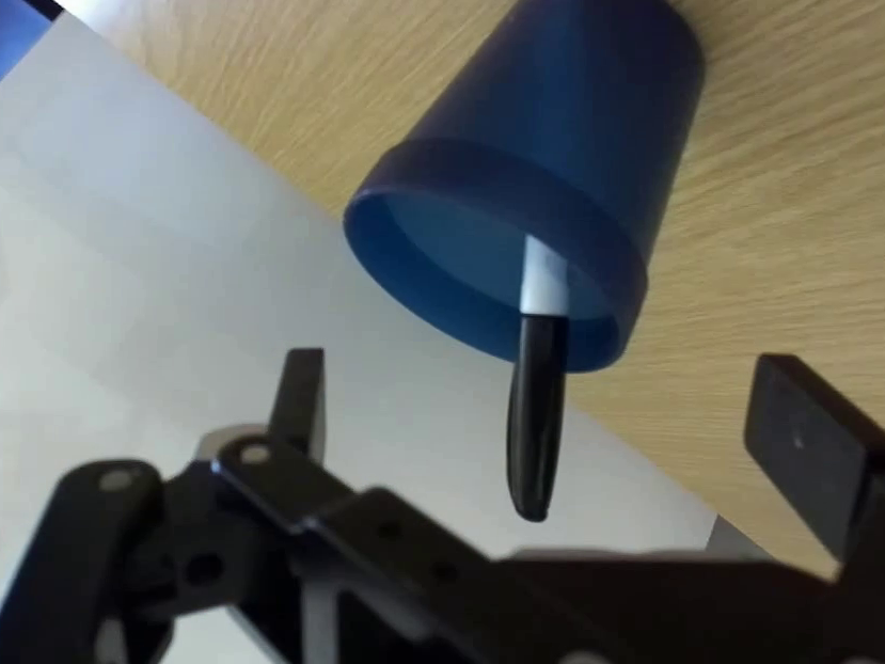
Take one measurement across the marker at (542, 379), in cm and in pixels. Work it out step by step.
Real size ≈ 1.3 cm
Edge pixels: (512, 377), (564, 381)
Size in the image = √((564 - 512)² + (381 - 377)²) = 52 px
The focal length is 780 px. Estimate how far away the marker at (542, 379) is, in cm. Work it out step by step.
Depth = focal length · real size / size in the image = 780 · 1.3 / 52 = 19.5 cm
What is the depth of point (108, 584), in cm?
8.8
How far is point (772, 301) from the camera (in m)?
0.284
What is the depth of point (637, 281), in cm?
16.9
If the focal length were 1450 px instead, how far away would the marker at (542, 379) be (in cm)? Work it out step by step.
Depth = focal length · real size / size in the image = 1450 · 1.3 / 52 = 36.2 cm
